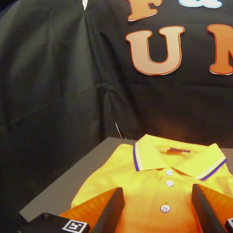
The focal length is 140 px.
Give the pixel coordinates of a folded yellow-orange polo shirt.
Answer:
(161,187)

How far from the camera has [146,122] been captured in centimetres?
88.1

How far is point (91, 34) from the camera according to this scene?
764 mm

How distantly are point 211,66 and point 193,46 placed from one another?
14.6 centimetres

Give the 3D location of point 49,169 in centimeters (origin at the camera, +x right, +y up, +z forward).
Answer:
(-38.7, -30.9, 67.3)

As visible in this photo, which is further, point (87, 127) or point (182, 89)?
point (87, 127)

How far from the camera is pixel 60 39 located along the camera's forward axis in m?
0.630

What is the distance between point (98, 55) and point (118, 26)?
9.64 inches

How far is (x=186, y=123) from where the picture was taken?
0.740 m

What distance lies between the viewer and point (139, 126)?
939 millimetres

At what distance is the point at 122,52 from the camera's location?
77.8cm

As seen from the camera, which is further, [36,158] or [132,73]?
[132,73]

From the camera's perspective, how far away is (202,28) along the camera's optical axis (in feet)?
1.587

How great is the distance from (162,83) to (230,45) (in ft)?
1.451

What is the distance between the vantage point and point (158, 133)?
0.869 meters

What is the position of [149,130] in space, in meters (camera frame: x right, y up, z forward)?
(0.207, -0.105, 0.901)

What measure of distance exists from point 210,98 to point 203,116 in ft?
0.420
